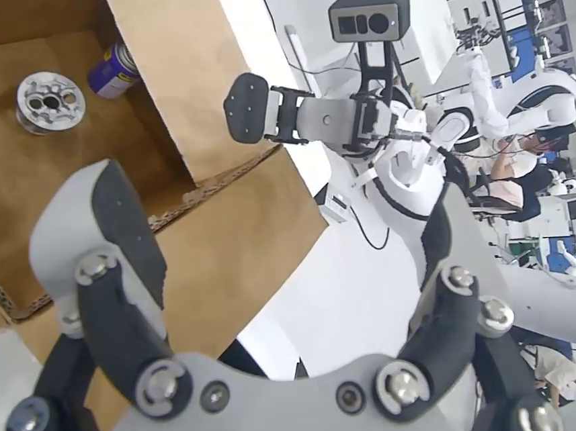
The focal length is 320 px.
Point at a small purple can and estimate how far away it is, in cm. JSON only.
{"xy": [109, 78], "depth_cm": 35.0}
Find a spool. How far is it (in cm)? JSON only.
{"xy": [50, 103], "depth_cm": 32.3}
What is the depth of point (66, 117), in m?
0.33
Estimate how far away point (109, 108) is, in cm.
40.0
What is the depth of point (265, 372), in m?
0.87
